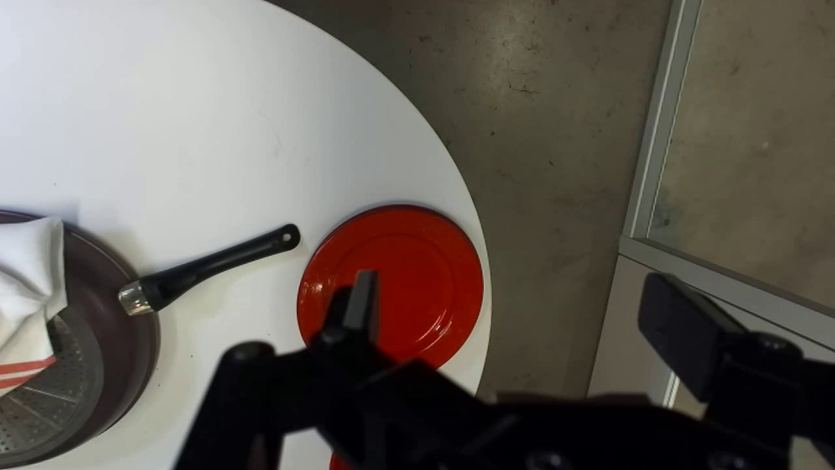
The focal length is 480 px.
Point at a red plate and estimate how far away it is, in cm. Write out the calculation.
Location: (424, 274)
Endpoints: (307, 264), (482, 297)
Size in pixels = √((482 − 307)² + (297 − 264)²) = 178 px
Physical size ≈ 21.6 cm
Depth = focal length × physical size ÷ size in pixels = 480 × 21.6 ÷ 178 = 58.2 cm
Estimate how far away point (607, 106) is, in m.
1.433
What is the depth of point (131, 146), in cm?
53.2
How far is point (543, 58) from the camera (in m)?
1.338
